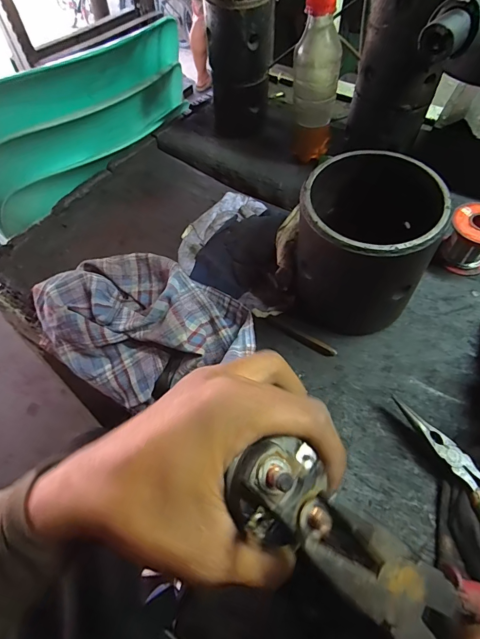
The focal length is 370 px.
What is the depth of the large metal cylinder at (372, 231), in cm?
33.2
